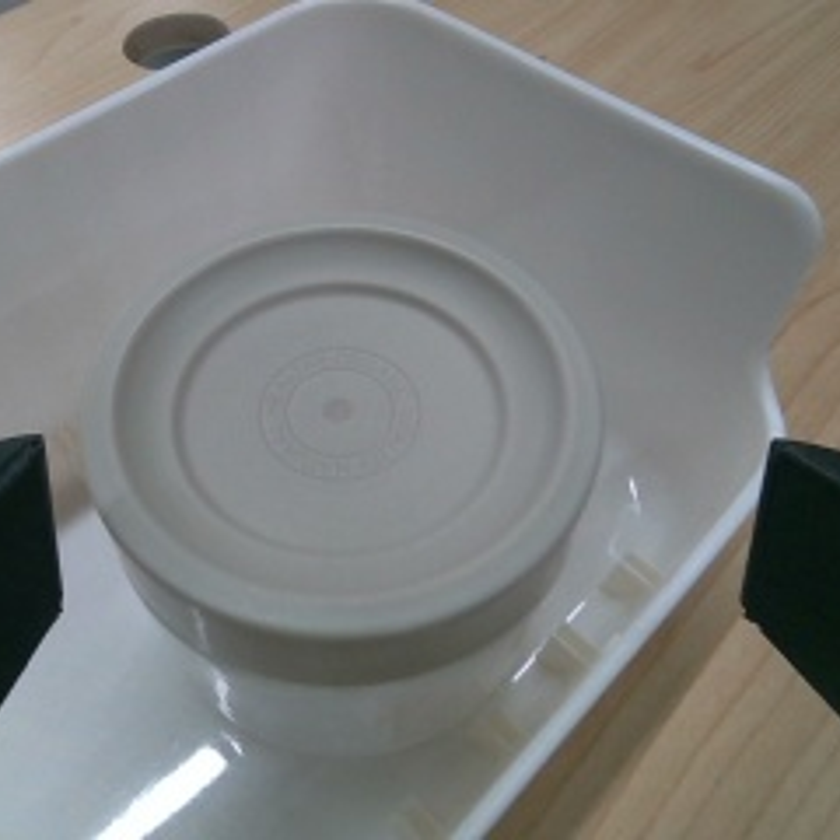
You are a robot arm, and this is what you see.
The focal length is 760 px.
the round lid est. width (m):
0.073
